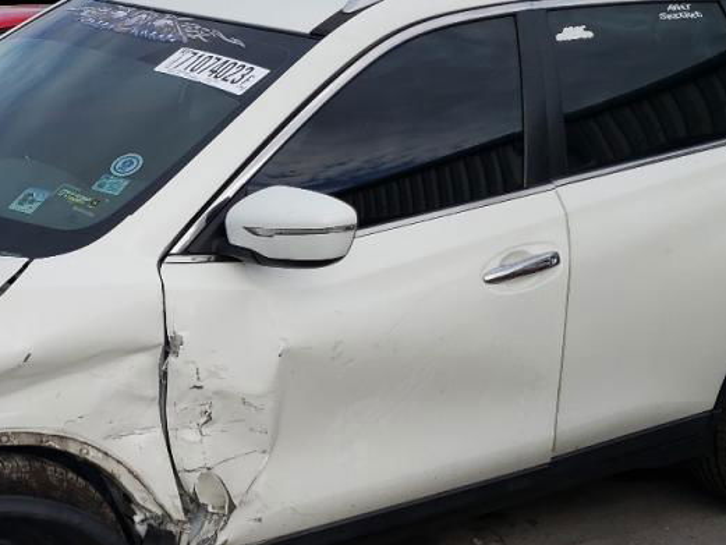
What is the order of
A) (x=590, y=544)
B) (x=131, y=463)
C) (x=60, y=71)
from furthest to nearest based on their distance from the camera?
(x=590, y=544), (x=60, y=71), (x=131, y=463)

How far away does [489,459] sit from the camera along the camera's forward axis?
3.70m

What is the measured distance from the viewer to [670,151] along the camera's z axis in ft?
13.3

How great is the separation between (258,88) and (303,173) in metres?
0.24

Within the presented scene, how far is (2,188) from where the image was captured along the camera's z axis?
3270 mm

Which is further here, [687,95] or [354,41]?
[687,95]

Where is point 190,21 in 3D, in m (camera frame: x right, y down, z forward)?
(-0.47, -0.68, 3.64)

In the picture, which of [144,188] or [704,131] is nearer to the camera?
[144,188]

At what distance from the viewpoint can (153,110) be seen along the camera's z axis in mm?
3357

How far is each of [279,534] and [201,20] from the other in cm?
139

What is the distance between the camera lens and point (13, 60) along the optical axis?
12.8ft

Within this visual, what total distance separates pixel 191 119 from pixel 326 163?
0.35 meters

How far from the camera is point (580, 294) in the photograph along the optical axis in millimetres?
3752

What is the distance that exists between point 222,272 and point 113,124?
23.1 inches

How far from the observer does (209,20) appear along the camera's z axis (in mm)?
3610

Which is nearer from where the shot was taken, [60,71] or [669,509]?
[60,71]

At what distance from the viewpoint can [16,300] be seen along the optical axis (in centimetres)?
277

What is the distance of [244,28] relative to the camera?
11.5 ft

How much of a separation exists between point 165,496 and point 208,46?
3.93 ft

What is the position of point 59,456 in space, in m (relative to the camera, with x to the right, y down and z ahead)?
(-0.67, 0.41, 2.89)

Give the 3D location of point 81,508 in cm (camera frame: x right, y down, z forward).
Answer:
(-62, 52, 289)

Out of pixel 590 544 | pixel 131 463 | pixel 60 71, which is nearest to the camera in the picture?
pixel 131 463

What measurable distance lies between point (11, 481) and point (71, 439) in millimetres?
160
